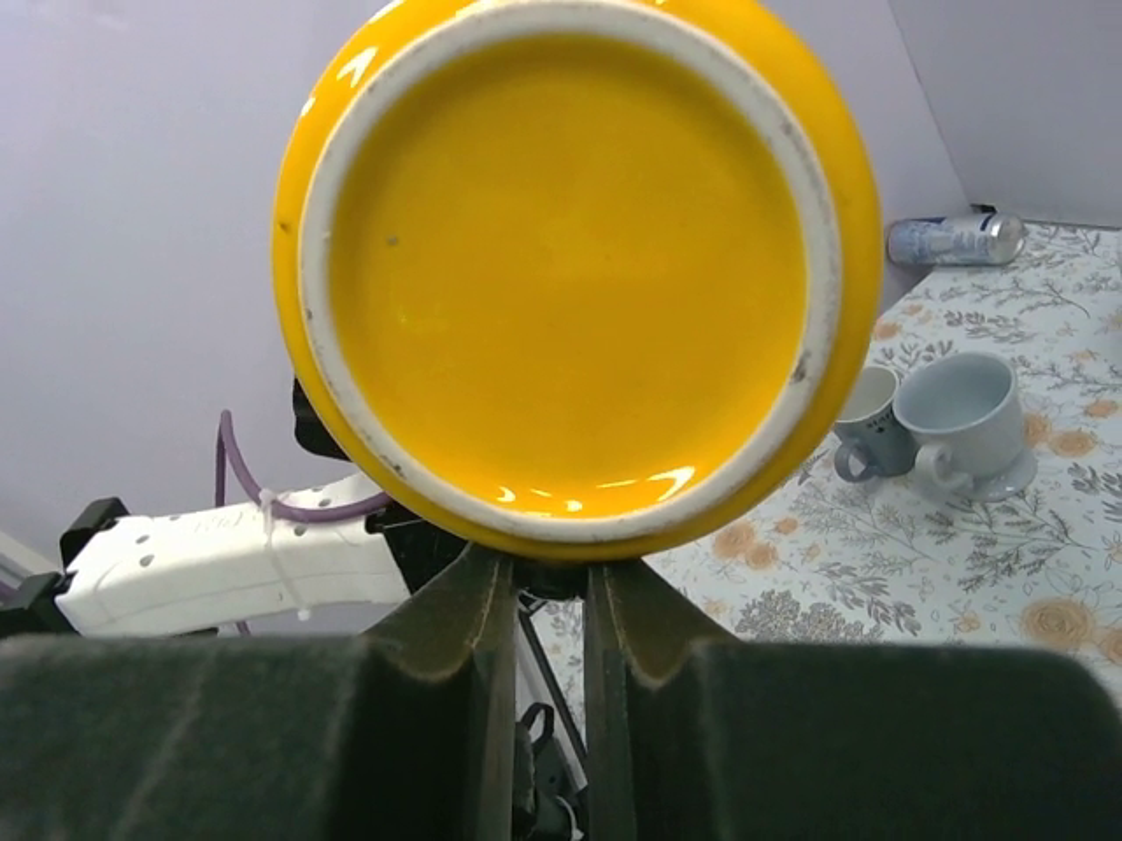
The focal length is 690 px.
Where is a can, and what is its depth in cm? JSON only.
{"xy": [979, 237], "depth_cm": 71.3}
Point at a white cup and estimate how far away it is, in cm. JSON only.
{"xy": [959, 403], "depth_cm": 53.5}
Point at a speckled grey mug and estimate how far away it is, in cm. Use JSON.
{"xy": [873, 438], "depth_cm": 57.7}
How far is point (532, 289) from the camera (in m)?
0.089
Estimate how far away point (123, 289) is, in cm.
61.4
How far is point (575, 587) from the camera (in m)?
0.110
